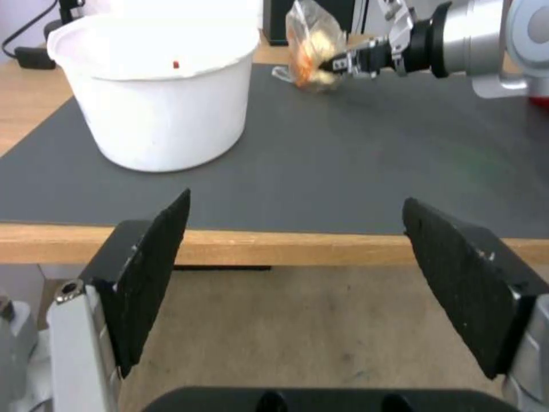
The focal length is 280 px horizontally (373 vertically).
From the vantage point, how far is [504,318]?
0.244 ft

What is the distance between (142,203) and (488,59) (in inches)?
15.19

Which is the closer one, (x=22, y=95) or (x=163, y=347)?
(x=22, y=95)

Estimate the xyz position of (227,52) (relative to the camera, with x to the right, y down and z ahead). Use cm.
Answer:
(-6.7, -16.7, 39.9)

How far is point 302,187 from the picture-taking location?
309 millimetres

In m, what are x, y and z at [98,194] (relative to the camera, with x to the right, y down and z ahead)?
(-0.180, -0.010, 0.284)

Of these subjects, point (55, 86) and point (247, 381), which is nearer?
point (55, 86)

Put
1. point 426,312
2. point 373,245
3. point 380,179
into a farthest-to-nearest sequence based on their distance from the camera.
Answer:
point 426,312 → point 380,179 → point 373,245

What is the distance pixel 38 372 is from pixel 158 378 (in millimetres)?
1015

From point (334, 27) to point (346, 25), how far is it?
0.941 ft

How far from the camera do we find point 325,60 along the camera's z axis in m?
0.44

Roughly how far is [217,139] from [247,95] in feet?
0.20

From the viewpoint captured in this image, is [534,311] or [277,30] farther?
[277,30]

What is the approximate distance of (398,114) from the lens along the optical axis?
44.0 cm

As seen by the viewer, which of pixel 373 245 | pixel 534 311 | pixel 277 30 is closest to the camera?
pixel 534 311

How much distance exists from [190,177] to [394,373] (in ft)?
3.10

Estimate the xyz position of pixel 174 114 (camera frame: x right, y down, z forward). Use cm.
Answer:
(-9.7, -6.8, 27.0)

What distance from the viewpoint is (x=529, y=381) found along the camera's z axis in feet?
0.23

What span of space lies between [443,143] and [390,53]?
119 millimetres

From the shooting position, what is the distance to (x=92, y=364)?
0.06 metres

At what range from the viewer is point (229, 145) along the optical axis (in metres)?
0.34

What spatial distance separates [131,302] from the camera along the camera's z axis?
8.4 cm

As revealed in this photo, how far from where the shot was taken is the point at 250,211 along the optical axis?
280 mm
